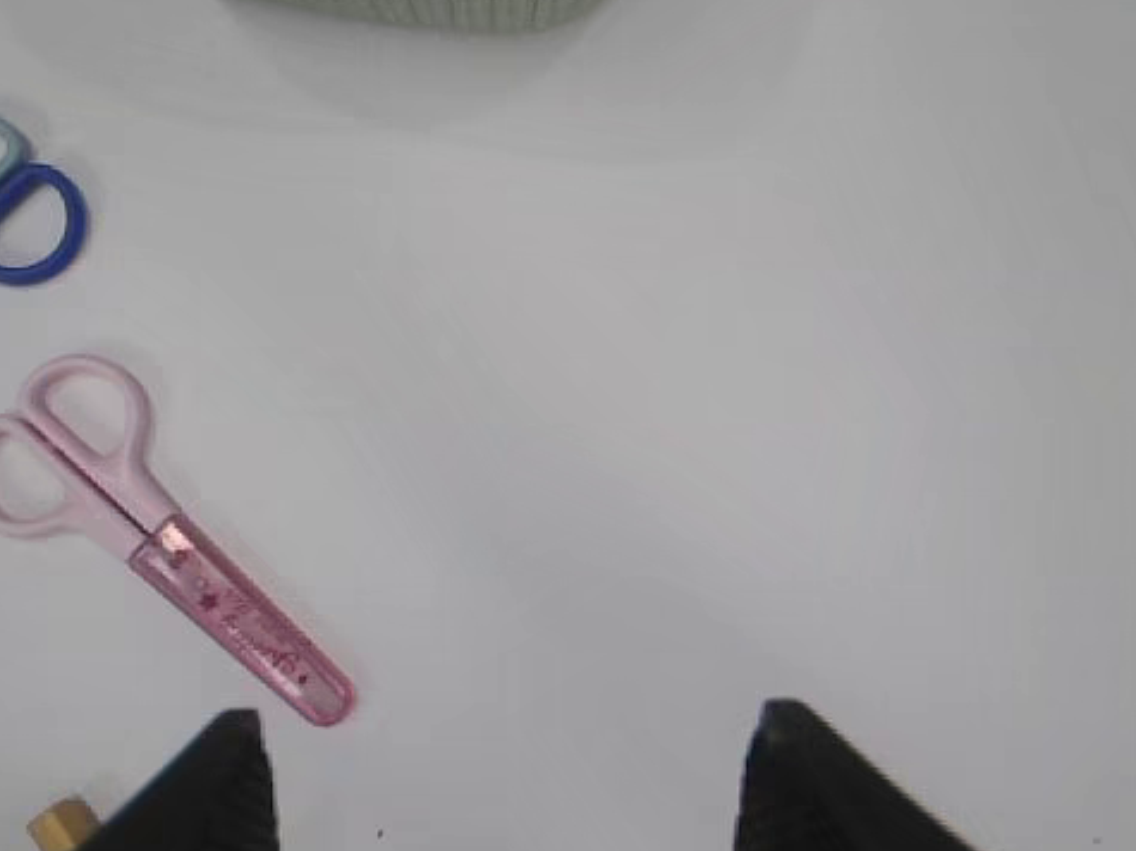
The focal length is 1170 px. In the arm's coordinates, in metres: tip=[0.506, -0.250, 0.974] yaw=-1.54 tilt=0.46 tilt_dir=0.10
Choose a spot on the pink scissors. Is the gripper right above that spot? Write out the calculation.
Pink scissors: pixel (161, 539)
Spot straight below the gripper: (511, 608)
Gap right in the image ≈ -0.091 m
Gap up in the image ≈ 0.019 m
Image right, in the arm's axes = (cos(yaw), sin(yaw)) = (cos(-1.54), sin(-1.54)) = (0.031, -1.000)
Image up, in the arm's axes = (-sin(yaw), cos(yaw)) = (1.000, 0.031)
Move = gap right × image right + gap up × image up = -0.091 × (0.031, -1.000) + 0.019 × (1.000, 0.031) = (0.016, 0.092) m
New position = tip + move = (0.506, -0.250) + (0.016, 0.092) = (0.522, -0.158) m
Distance to move = √(0.016² + 0.092²) = 0.093 m
Lined up (within 0.02 m)? 0.093 ≥ 0.02, so no
